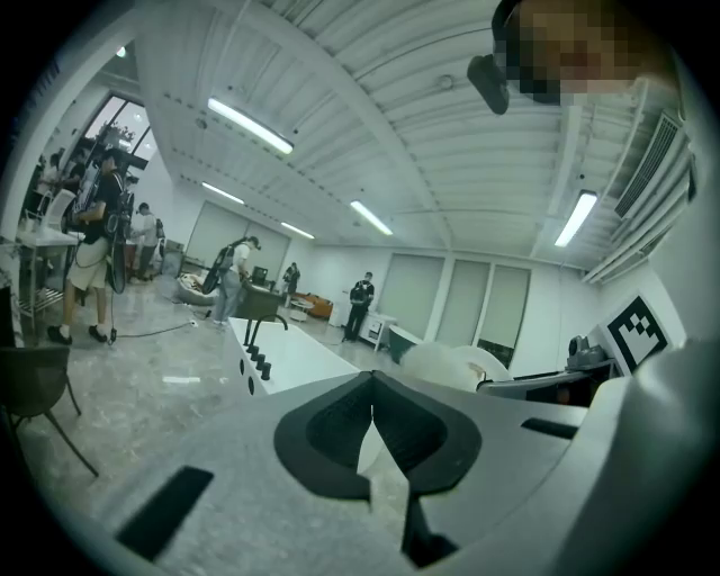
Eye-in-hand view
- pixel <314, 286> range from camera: 621 centimeters
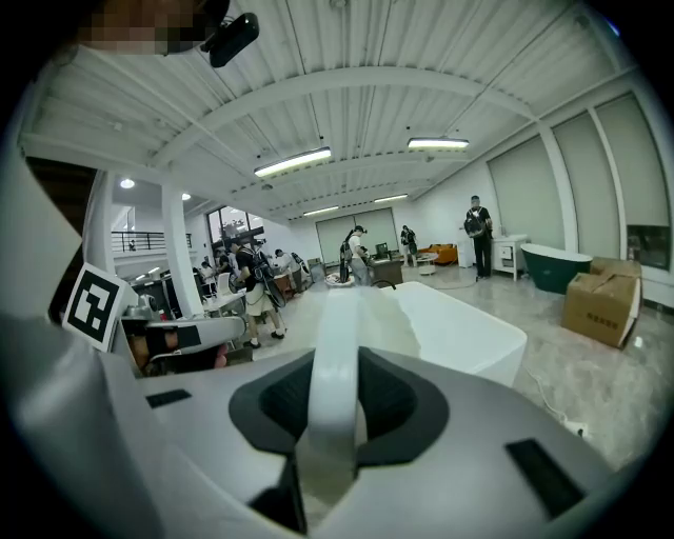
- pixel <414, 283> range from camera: 179 centimeters
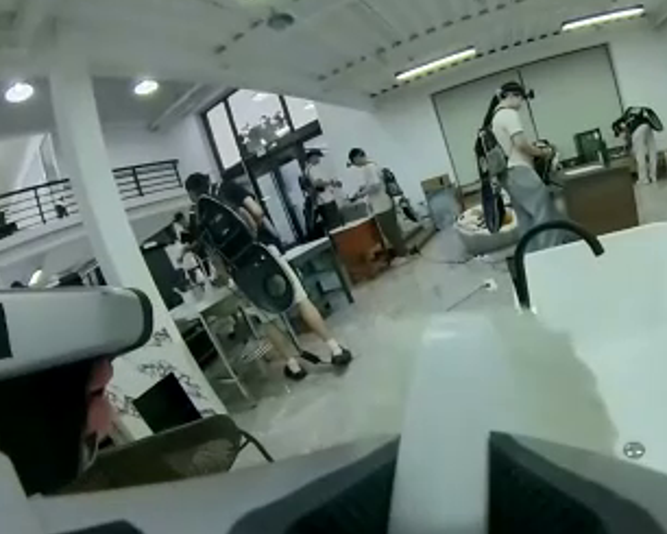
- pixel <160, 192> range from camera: 913 centimeters
